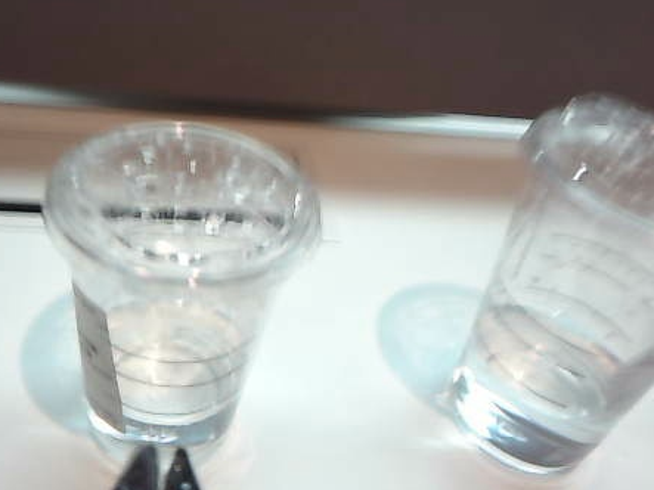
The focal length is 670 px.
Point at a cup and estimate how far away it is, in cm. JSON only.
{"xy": [179, 222], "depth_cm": 24.0}
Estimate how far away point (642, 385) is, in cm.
28.0
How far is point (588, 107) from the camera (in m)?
0.285
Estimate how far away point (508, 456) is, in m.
0.317
